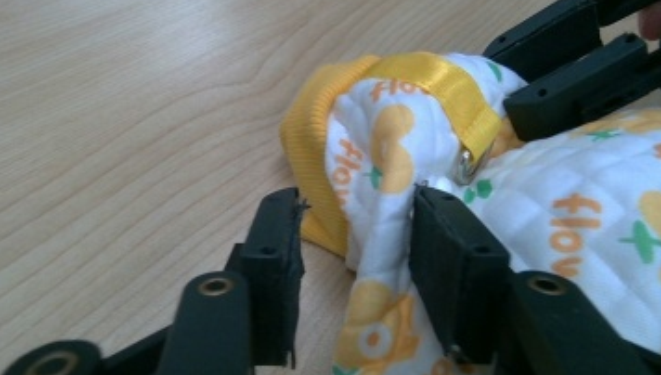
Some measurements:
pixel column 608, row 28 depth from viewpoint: 27 cm.
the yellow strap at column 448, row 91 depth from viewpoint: 12 cm.
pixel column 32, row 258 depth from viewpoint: 14 cm.
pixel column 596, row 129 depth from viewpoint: 12 cm.
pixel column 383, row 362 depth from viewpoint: 8 cm.
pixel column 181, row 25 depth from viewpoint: 22 cm.
